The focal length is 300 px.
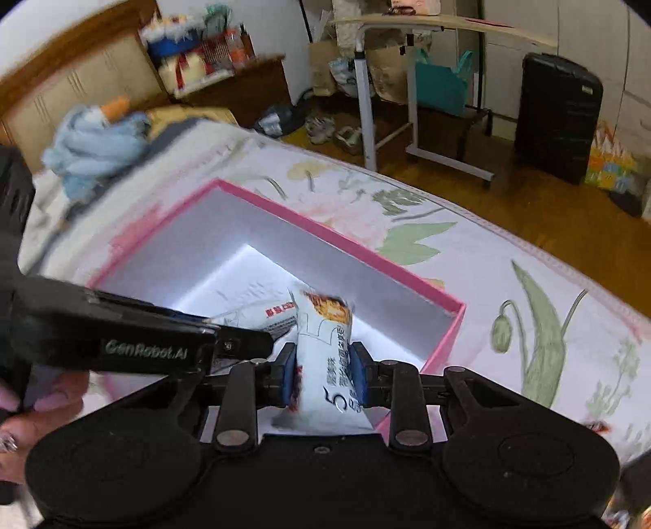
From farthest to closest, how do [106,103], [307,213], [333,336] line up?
[106,103] > [307,213] > [333,336]

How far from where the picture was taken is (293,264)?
322 mm

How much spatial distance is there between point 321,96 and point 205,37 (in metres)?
0.806

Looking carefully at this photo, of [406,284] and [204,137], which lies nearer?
[406,284]

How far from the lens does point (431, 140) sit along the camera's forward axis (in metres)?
1.172

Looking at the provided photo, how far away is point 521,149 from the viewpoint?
3.434 feet

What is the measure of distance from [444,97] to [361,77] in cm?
56.6

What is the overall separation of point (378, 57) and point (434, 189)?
671 millimetres

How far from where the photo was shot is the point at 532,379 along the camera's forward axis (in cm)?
21.5

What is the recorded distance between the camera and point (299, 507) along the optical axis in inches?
1.57

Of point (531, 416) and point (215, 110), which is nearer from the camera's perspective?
point (531, 416)

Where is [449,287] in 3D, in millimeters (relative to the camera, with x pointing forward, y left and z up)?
(296, -131, -6)

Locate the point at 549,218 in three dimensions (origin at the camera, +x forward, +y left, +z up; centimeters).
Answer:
(88.3, -84.9, 23.8)

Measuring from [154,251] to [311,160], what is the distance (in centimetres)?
32.3

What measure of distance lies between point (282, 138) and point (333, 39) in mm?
795

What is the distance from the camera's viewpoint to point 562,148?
34.73 inches

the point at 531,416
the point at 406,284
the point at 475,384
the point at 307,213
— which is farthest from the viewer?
the point at 307,213

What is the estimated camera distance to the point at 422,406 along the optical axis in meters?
0.070

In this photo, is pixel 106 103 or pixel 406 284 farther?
pixel 106 103

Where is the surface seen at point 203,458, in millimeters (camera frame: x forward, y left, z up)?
(49, 23, -35)

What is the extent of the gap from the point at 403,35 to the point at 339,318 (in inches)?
44.59

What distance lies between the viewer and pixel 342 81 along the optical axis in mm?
1291

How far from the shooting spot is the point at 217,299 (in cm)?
34.6
